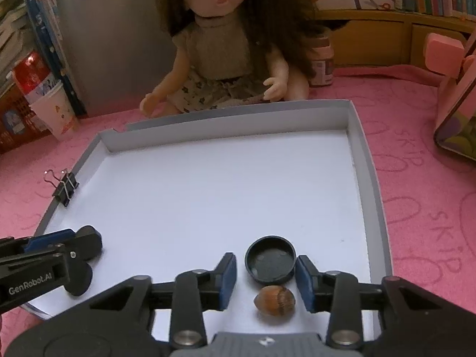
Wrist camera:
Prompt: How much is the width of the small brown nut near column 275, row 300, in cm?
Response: Just about 2.5 cm.

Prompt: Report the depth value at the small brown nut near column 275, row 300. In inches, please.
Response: Depth: 5.9 in.

